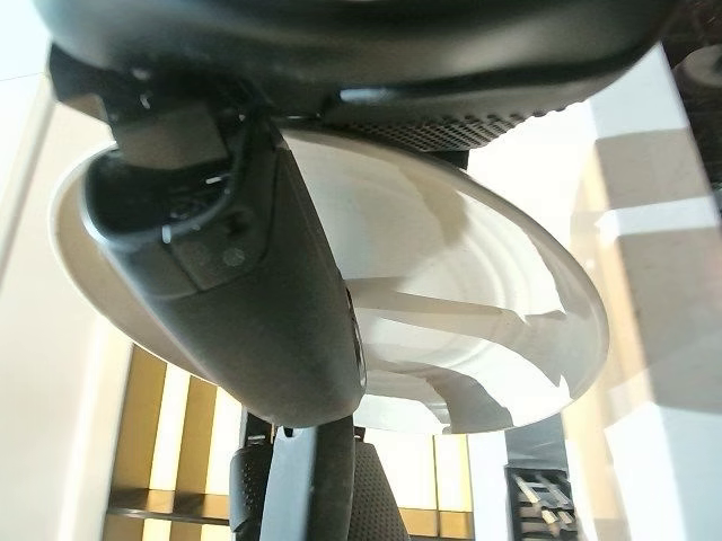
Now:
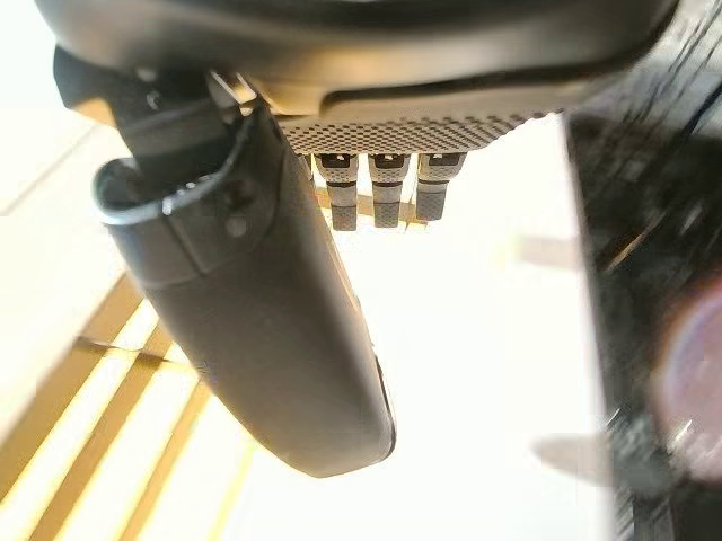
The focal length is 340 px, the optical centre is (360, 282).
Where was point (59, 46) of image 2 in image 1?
on the gripper
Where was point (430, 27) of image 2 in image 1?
on the gripper
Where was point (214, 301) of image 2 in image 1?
on the gripper
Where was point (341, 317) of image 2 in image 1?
moved
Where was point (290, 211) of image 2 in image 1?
on the gripper
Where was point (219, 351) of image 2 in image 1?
on the gripper
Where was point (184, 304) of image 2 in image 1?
on the gripper
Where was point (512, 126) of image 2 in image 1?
on the gripper
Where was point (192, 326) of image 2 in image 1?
on the gripper
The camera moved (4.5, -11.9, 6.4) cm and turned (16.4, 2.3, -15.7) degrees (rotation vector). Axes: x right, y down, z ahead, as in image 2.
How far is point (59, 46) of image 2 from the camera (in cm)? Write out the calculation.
Match in image 1: it moves with the camera, so can't triangulate
Depth by eye: about 4.3 cm
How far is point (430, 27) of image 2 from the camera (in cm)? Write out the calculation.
Match in image 1: it moves with the camera, so can't triangulate
Depth by eye: about 4.4 cm
